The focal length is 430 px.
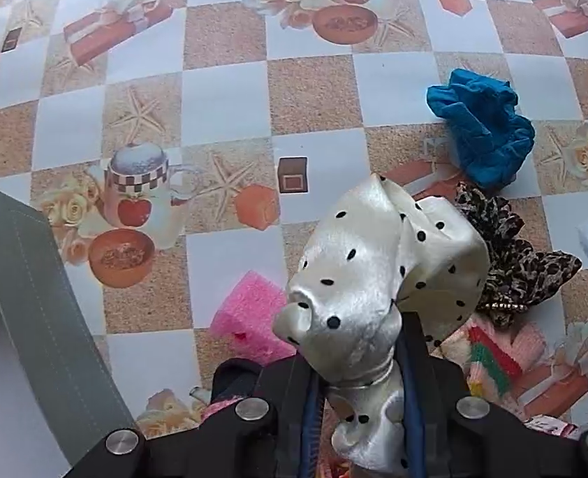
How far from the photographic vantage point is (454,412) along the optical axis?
0.076 meters

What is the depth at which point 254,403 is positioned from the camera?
3.35 inches

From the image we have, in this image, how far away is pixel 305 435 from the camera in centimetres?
7.9

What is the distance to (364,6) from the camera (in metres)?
0.314

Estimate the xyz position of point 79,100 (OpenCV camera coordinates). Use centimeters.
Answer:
(-17.6, -10.7, 30.3)

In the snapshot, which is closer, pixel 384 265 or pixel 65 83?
pixel 384 265

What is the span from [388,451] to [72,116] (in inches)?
12.78

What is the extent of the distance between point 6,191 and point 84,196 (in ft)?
0.261

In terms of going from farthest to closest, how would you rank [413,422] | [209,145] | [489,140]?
[209,145] → [489,140] → [413,422]

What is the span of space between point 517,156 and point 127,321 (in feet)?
0.942

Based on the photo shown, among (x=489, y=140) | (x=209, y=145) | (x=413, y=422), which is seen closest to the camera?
(x=413, y=422)

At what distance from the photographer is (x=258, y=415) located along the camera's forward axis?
0.268 ft

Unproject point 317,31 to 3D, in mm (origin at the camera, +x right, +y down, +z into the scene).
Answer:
(14, -163, 310)

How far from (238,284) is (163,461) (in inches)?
7.13

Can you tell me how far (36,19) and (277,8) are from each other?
0.775ft

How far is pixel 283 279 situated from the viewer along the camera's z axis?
0.925 feet

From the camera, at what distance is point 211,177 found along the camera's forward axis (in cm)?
29.3

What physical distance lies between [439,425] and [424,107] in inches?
10.67

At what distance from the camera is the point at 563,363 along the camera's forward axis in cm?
26.7

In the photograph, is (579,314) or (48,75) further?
(48,75)

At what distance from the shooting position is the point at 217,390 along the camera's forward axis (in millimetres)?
247

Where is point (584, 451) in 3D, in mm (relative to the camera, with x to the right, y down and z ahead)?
(51, 40, 58)

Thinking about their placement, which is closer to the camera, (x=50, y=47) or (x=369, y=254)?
(x=369, y=254)
